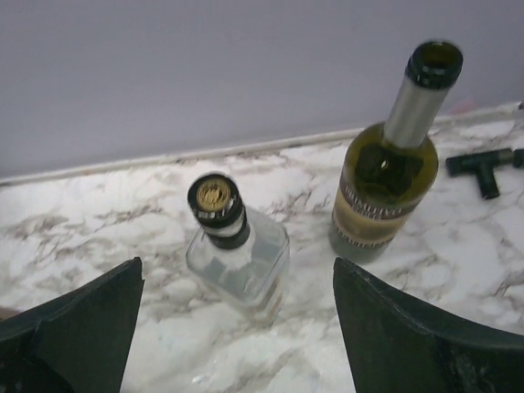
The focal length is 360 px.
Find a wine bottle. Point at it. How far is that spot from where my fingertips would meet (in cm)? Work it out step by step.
Where the fingertips would meet: pixel (236, 269), depth ≈ 14.9 cm
Wine bottle: pixel (390, 164), depth ≈ 26.7 cm
Forward = object depth − fingertip depth = 26.7 − 14.9 = 11.8 cm
Right of the fingertips ≈ 11.1 cm
Down from the fingertips ≈ -6.2 cm
Straight-line distance = √(forward² + right² + down²) = √(11.8² + 11.1² + (-6.2)²) = 17.3 cm
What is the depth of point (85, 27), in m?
0.351
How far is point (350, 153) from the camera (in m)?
0.299
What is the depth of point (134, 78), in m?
0.415
